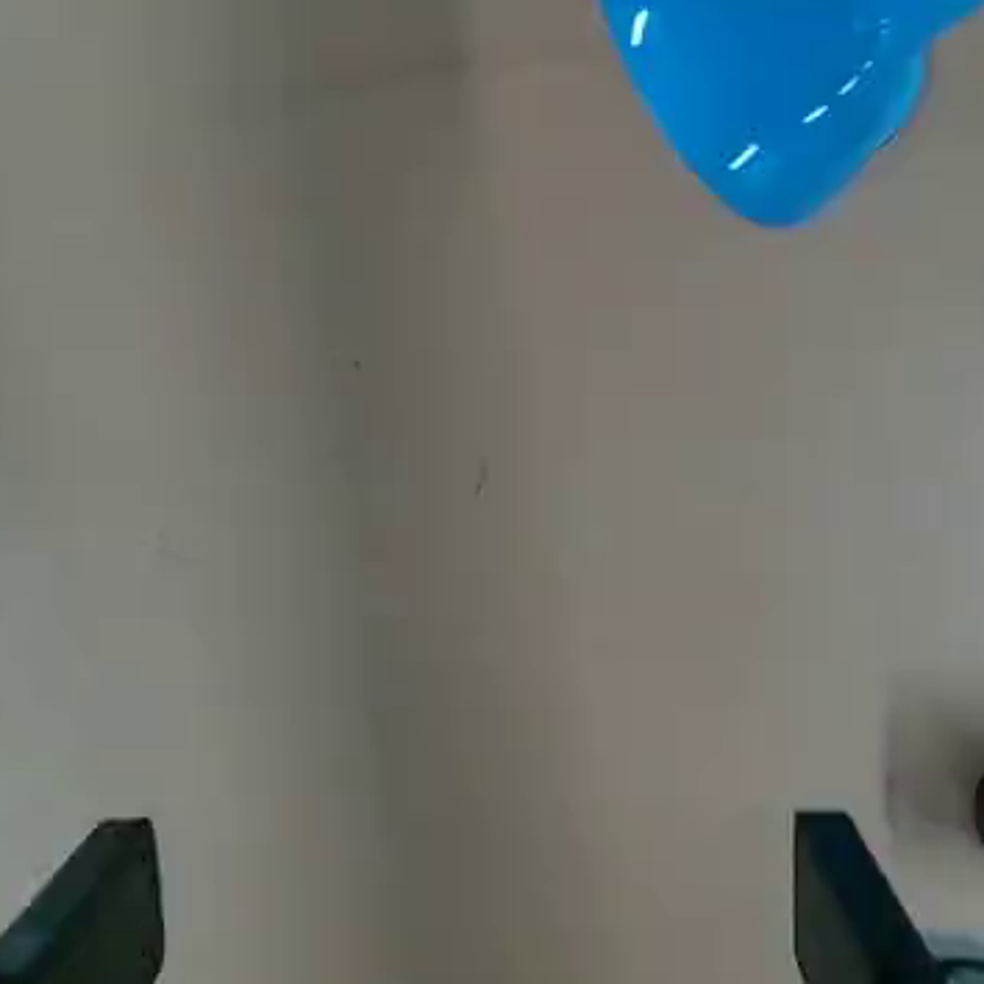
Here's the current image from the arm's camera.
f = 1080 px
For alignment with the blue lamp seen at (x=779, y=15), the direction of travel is right.
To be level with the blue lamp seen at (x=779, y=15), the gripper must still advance 16.7 cm.
